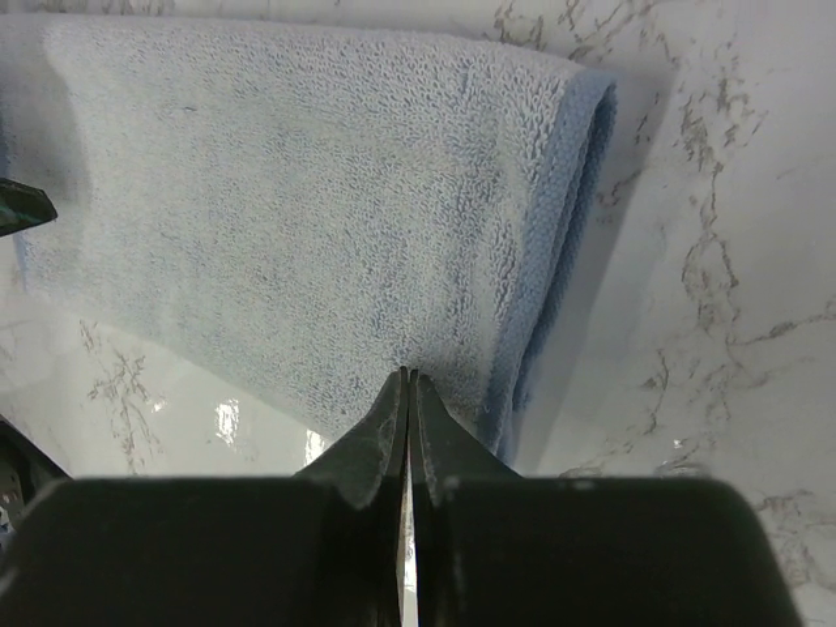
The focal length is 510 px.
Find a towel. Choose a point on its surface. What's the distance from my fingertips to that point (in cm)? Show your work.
Where the fingertips would meet: pixel (408, 386), depth ≈ 14.9 cm
Towel: pixel (315, 209), depth ≈ 15.8 cm
Forward = object depth - fingertip depth = 15.8 - 14.9 = 0.9 cm
Right of the fingertips ≈ -2.9 cm
Down from the fingertips ≈ -5.3 cm
Distance = sqrt(forward^2 + right^2 + down^2) = sqrt(0.9^2 + (-2.9)^2 + (-5.3)^2) = 6.1 cm
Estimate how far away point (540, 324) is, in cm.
13.9
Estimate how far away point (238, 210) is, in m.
0.175
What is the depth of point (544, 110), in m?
0.109
